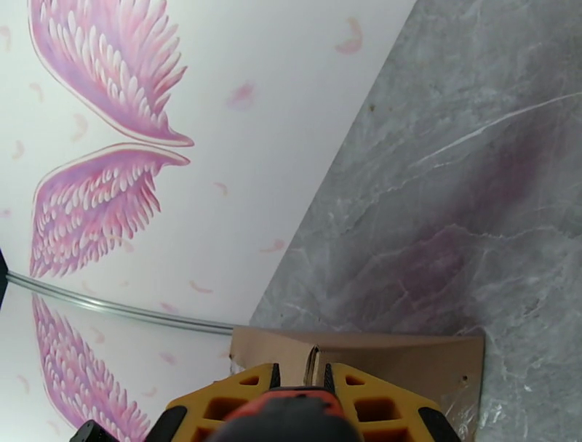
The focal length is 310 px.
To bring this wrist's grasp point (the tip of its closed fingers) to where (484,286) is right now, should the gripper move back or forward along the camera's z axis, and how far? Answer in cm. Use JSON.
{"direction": "forward", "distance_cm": 13.6}

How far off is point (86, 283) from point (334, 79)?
2.926 ft

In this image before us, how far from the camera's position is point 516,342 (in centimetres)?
17.7

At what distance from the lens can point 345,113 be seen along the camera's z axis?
51.9cm

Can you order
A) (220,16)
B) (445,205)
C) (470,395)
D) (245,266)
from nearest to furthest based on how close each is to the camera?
(470,395), (445,205), (220,16), (245,266)

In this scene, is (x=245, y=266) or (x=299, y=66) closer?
(x=299, y=66)

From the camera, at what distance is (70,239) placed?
25.24 inches

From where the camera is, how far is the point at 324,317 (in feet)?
1.614

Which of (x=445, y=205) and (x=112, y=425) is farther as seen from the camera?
(x=112, y=425)

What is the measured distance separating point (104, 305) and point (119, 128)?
0.627 meters

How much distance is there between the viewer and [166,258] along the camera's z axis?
72.1 cm

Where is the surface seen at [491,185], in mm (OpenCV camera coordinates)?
(175, -34, 238)

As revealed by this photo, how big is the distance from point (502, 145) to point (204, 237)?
2.037ft

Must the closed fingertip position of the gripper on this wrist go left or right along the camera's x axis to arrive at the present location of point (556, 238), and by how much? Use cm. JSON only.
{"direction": "right", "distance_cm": 18.9}

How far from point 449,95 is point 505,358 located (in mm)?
284

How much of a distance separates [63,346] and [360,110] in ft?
3.417

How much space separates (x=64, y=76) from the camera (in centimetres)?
37.8

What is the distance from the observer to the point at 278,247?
734 mm

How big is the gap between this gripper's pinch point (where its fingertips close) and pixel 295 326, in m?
0.539

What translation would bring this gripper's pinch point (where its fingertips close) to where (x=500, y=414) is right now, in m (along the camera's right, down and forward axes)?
(0.159, 0.106, 0.074)

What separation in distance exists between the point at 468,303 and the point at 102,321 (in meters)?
0.995

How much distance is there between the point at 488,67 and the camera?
0.243 metres

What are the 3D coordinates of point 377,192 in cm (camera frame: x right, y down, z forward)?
(10.8, -4.2, 42.1)

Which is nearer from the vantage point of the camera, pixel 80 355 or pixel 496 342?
pixel 496 342

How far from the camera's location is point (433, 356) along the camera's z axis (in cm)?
17.8

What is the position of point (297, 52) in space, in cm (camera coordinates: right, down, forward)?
(-0.4, -27.2, 43.9)

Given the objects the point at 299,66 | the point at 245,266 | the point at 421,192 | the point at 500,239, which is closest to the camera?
the point at 500,239
